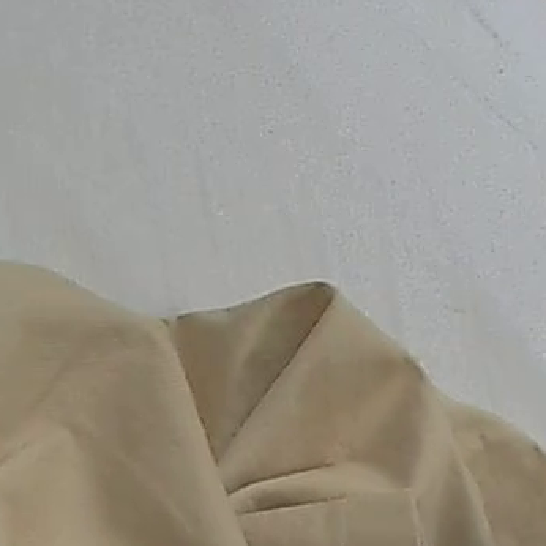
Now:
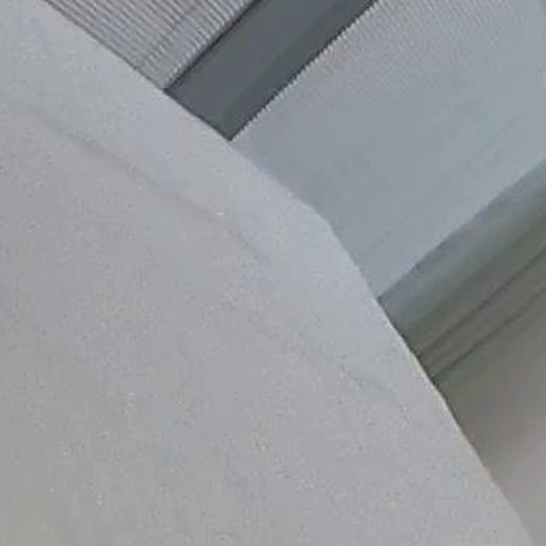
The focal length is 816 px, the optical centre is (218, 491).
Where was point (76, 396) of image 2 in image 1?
[308, 117]
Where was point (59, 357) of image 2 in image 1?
[296, 80]
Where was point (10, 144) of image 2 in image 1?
out of view
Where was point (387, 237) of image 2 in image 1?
out of view
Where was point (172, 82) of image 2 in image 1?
out of view
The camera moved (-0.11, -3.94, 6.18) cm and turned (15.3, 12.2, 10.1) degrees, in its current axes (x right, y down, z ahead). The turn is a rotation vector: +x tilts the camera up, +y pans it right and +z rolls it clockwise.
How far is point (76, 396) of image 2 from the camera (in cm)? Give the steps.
Same point in image 1: (308, 117)
Lens distortion: too large to triangulate
Depth by eye: about 43.2 cm
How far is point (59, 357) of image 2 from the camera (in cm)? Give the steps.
Same point in image 1: (296, 80)
Lens distortion: too large to triangulate
Depth by eye: about 44.5 cm
